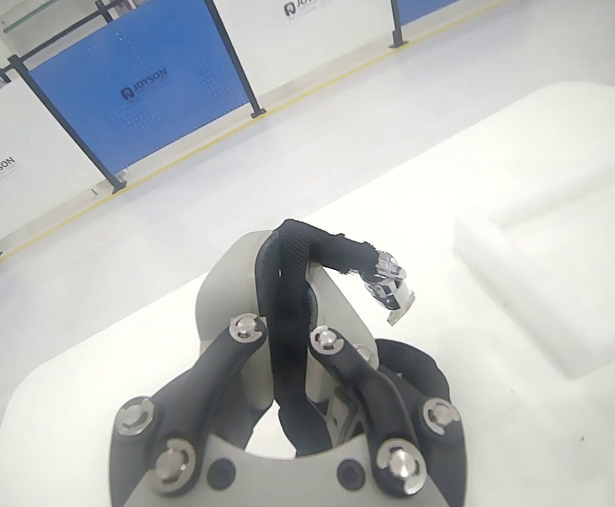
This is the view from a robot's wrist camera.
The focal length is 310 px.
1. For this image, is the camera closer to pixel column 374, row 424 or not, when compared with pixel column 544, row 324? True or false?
true
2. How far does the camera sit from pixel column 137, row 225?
around 85.2 inches
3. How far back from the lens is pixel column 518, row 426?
around 8.2 inches
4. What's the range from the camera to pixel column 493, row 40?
around 92.3 inches
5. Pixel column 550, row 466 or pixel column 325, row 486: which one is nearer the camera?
pixel column 325, row 486
